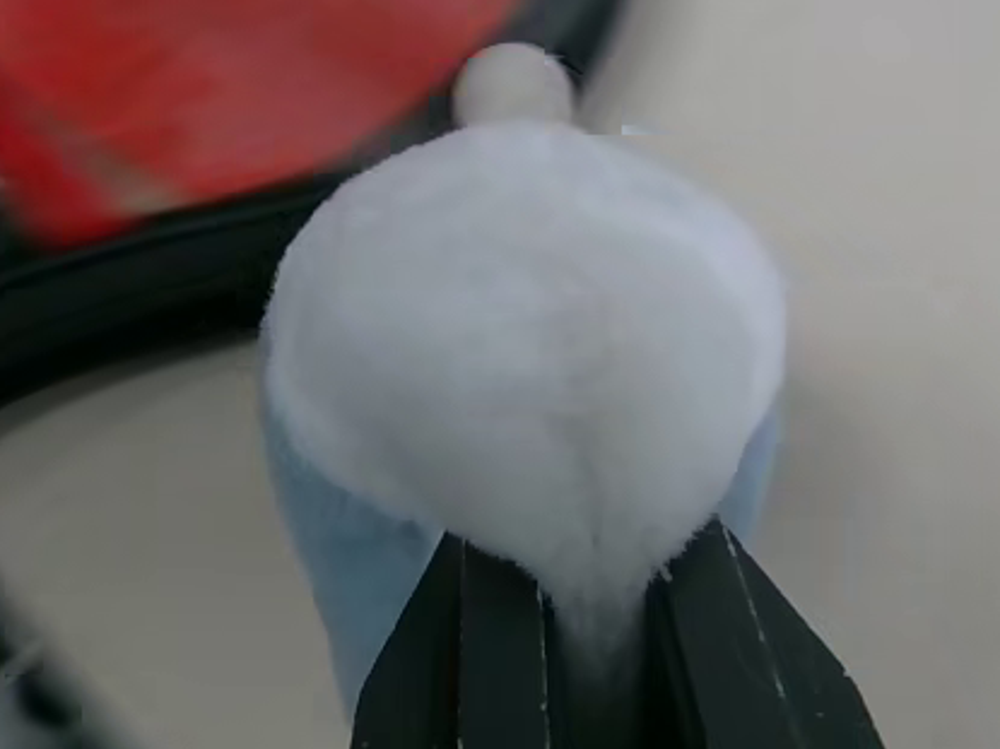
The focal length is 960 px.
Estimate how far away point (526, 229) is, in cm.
7.4
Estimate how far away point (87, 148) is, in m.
0.160
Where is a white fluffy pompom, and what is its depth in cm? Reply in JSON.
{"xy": [528, 333], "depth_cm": 7.0}
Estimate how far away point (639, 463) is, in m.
0.070
